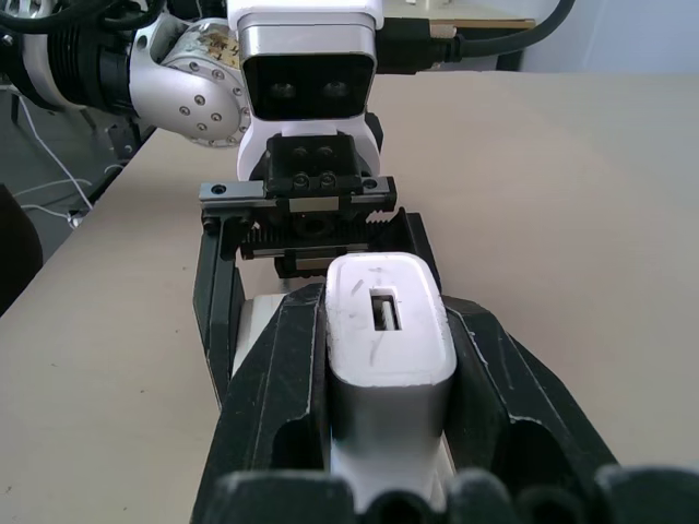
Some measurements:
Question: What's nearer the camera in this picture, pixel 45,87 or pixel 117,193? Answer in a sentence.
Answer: Pixel 45,87 is closer.

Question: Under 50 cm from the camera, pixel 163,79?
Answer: yes

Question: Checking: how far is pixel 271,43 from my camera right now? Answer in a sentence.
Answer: Pixel 271,43 sits about 12.7 cm away.

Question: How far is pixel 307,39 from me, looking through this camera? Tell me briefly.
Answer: About 12.8 cm.

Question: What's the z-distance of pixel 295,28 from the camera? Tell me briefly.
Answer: Looks like 12.7 cm.

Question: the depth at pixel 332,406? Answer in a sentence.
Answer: Pixel 332,406 sits about 7.6 cm away.

